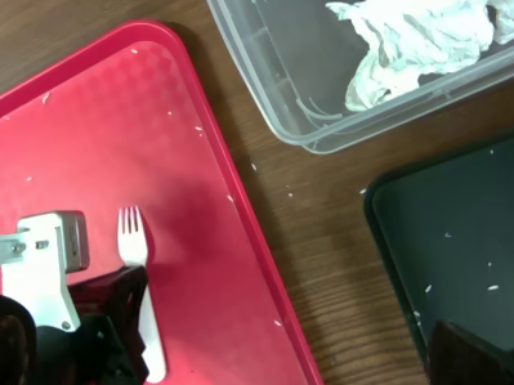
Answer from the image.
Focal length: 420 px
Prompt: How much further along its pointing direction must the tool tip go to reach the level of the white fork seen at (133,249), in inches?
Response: 9.4

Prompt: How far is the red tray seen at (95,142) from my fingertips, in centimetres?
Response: 32.8

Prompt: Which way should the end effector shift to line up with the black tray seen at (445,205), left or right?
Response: right

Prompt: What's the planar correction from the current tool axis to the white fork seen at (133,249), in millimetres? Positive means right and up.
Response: (-83, -132)

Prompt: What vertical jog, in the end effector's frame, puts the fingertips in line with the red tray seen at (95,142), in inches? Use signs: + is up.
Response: -2.1

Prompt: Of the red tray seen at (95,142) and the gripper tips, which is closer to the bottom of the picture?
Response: the gripper tips

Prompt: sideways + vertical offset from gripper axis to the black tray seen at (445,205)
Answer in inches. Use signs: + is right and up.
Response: (6.6, -3.0)

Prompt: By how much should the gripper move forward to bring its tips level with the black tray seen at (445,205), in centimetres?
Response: 21.4

